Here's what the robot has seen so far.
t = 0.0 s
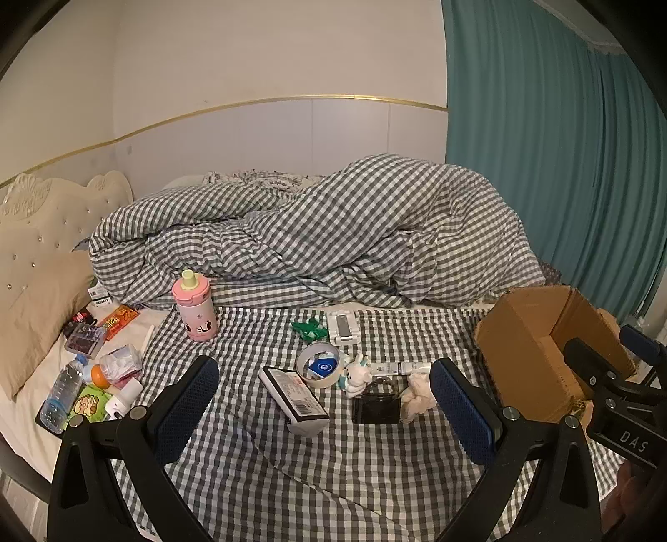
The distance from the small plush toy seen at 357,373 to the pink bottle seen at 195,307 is 0.340 m.
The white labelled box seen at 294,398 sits 0.353 m from the camera.
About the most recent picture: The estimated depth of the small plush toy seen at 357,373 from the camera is 0.393 m.
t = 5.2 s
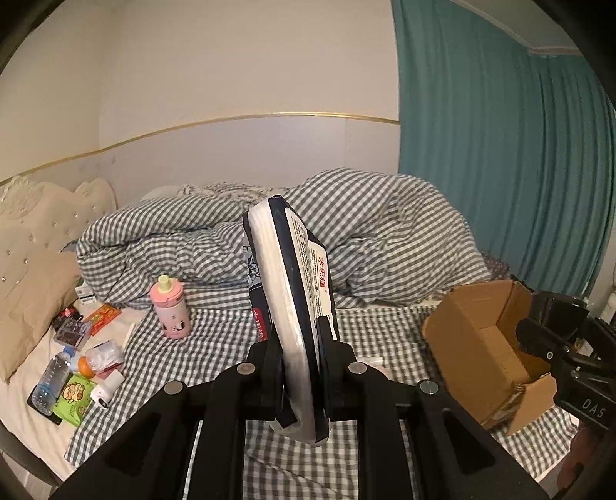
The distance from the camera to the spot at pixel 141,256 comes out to 0.578 m.
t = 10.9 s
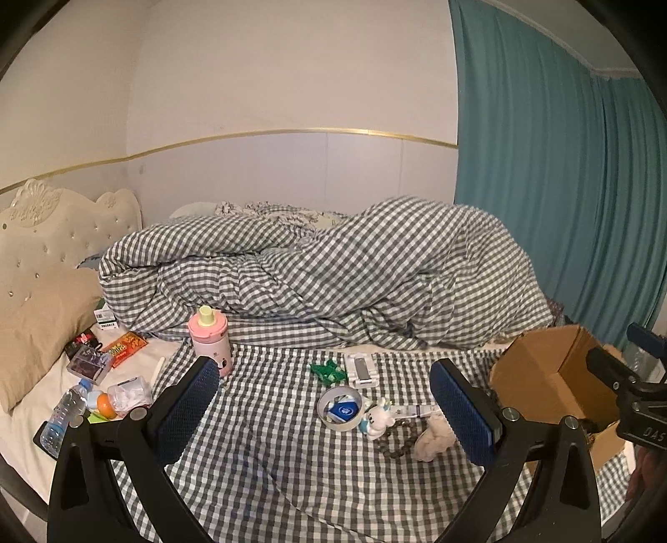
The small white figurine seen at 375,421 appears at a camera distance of 0.373 m.
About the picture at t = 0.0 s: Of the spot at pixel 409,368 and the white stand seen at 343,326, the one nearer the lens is the spot at pixel 409,368.
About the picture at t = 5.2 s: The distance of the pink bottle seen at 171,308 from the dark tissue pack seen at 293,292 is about 0.491 m.
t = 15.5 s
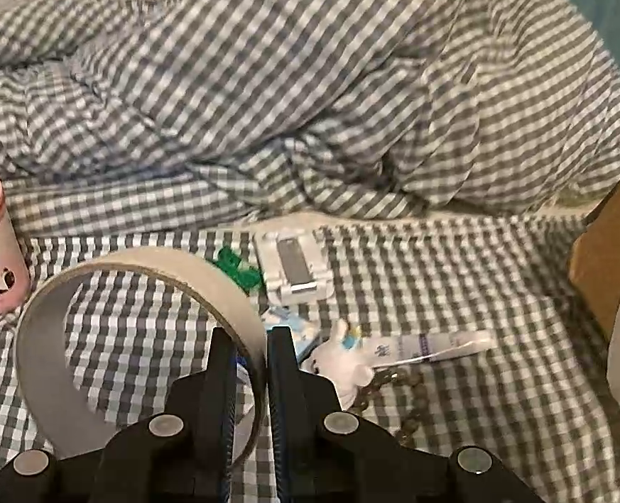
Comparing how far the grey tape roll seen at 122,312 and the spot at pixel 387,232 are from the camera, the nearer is the grey tape roll seen at 122,312.
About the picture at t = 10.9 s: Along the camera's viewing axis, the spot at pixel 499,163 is 1.162 m out.
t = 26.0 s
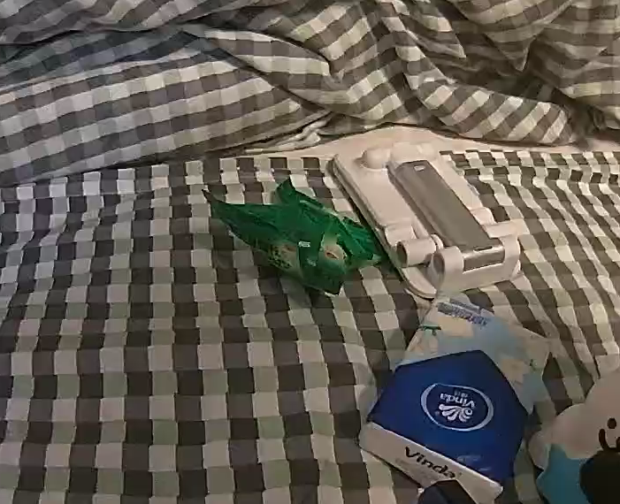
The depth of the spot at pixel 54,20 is 0.230 m.
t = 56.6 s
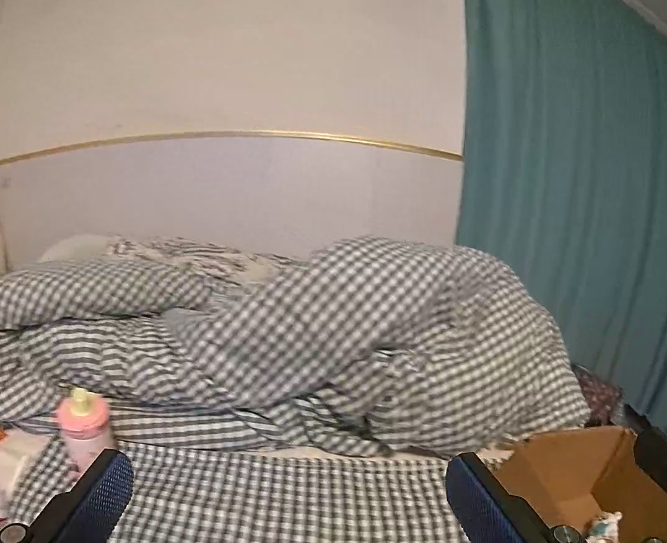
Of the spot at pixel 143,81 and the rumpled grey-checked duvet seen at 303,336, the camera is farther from the spot at pixel 143,81.
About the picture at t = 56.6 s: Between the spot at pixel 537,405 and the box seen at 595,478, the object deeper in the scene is the spot at pixel 537,405.
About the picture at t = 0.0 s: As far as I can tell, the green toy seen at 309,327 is 0.523 m from the camera.
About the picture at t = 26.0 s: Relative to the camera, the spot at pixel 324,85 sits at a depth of 0.308 m.
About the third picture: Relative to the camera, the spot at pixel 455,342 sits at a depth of 0.548 m.
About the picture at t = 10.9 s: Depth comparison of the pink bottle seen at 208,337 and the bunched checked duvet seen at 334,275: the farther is the bunched checked duvet.
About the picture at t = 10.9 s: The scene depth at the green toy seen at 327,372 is 0.501 m.
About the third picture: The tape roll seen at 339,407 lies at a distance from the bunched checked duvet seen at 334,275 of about 0.263 m.
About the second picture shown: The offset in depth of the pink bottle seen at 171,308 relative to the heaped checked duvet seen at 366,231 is -0.089 m.
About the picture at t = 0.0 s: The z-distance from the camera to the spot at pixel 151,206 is 0.512 m.
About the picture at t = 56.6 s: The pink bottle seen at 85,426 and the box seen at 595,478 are 0.819 m apart.
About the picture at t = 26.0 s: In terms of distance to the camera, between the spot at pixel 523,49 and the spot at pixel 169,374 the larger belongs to the spot at pixel 523,49.
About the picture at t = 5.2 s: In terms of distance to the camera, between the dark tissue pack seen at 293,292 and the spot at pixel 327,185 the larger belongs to the spot at pixel 327,185.
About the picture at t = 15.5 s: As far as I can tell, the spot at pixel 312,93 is 0.420 m from the camera.
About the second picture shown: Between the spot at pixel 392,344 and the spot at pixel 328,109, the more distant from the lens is the spot at pixel 328,109.
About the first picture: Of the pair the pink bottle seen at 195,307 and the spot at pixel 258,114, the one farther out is the spot at pixel 258,114.
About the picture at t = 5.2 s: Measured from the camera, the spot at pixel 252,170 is 1.291 m away.
